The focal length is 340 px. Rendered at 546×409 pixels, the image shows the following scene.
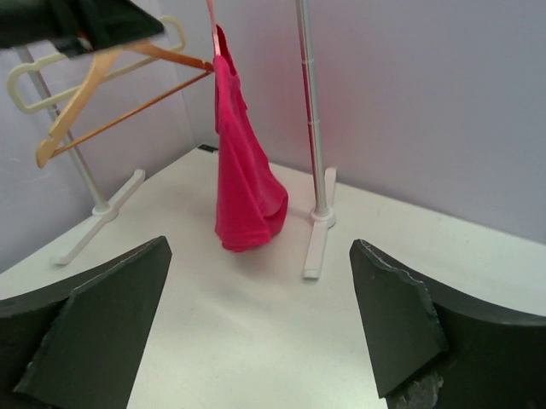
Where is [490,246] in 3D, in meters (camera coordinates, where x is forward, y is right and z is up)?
(0.678, 0.444, -0.076)

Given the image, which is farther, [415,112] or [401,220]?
[401,220]

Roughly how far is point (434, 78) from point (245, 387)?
2.099ft

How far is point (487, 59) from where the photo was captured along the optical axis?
563 mm

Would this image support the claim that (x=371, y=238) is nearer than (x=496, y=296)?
No

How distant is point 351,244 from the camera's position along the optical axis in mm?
735

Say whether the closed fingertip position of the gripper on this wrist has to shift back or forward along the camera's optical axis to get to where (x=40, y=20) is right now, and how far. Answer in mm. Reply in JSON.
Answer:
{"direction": "forward", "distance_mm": 161}

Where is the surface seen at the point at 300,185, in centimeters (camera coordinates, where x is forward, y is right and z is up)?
(90.4, 7.4, 6.6)

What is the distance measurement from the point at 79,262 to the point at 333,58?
2.396ft

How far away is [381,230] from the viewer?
742 mm

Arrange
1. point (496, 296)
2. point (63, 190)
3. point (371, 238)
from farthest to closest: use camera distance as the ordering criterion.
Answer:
point (63, 190), point (371, 238), point (496, 296)

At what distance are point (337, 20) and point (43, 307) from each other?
2.459 ft

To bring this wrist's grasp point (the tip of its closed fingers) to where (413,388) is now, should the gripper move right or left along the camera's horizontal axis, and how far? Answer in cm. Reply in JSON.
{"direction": "right", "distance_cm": 4.2}

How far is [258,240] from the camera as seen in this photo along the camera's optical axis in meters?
0.609

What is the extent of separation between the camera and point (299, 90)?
0.825 metres

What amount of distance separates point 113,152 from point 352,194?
26.09 inches

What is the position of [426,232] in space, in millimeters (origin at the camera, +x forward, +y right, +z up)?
(724, 335, -49)

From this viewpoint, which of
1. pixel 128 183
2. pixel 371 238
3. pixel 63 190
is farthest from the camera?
pixel 128 183

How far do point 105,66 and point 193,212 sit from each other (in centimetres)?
39.8

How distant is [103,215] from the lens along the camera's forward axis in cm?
85.1

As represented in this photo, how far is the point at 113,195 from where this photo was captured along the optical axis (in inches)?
38.15

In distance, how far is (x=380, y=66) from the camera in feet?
2.219

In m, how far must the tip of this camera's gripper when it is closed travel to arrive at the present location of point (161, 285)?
0.045

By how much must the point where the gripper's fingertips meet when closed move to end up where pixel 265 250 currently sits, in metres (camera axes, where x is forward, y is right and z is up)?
(0.582, -0.010, -0.074)

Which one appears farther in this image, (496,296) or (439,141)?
(439,141)

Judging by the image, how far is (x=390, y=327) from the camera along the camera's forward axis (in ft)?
0.328

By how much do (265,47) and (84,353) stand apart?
844 millimetres
